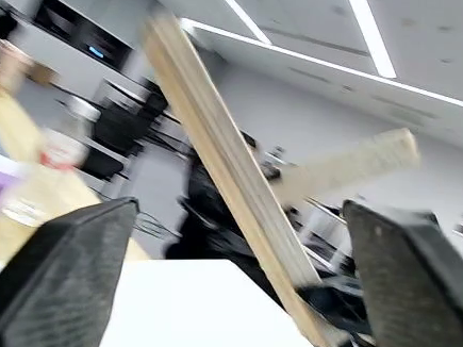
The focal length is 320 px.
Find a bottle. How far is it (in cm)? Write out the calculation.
Position in the image: (29, 204)
Endpoints: (23, 223), (84, 101)
Size in the image = sqrt((84 - 23)**2 + (223 - 101)**2) = 136 px
True size ~ 22.6 cm
Depth = focal length * true size / size in the image = 320 * 22.6 / 136 = 53.2 cm
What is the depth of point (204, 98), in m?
0.17
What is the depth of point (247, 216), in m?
0.18
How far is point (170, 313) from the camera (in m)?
0.50
